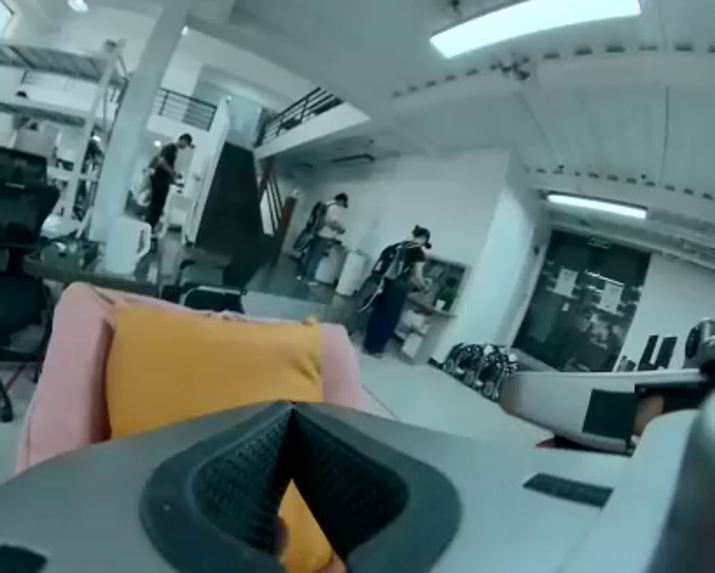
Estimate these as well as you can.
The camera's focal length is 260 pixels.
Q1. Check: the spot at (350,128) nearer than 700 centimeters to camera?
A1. yes

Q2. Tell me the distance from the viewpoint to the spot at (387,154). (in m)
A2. It's roughly 4.403 meters from the lens.

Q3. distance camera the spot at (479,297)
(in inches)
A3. Roughly 134.6 inches.

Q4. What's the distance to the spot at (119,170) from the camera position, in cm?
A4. The spot at (119,170) sits about 139.8 centimeters away.

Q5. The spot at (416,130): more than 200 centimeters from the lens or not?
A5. yes

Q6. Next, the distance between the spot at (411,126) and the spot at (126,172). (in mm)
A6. It's about 3179 millimeters.

